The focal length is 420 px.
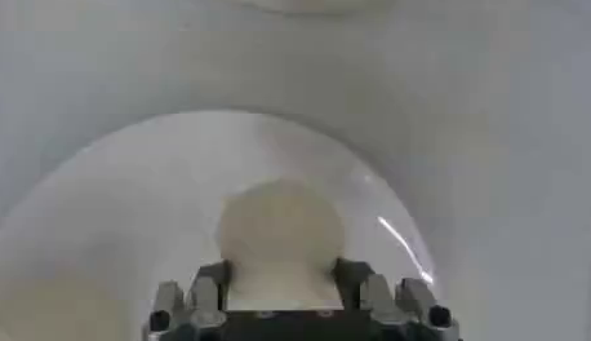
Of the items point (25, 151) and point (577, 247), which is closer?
point (25, 151)

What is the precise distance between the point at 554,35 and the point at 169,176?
13.38 inches

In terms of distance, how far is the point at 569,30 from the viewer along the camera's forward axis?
0.376 meters

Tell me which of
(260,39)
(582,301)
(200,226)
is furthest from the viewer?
(582,301)

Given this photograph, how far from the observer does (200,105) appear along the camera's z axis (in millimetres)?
286

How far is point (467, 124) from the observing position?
0.343m

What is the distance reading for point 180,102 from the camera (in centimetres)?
28.2

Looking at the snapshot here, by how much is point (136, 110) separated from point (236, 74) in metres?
0.073

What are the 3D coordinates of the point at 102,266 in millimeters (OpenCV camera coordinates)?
(-120, 60, 253)

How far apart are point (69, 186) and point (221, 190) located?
3.62 inches

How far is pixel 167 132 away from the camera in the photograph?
9.95 inches

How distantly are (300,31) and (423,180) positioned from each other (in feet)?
0.478

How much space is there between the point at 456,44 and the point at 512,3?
6.8 cm

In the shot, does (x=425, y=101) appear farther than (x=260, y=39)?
Yes

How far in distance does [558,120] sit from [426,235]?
0.156 meters

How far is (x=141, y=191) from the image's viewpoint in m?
0.257

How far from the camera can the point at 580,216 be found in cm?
36.7

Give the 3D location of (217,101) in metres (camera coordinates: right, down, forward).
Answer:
(-0.055, -0.048, 0.289)

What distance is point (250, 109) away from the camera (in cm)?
29.6

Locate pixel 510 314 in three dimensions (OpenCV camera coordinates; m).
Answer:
(0.170, 0.114, 0.344)

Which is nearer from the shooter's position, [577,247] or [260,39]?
[260,39]

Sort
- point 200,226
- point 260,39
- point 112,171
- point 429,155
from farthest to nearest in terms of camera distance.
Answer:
point 429,155 → point 260,39 → point 200,226 → point 112,171

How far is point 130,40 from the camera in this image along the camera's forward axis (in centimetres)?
27.6
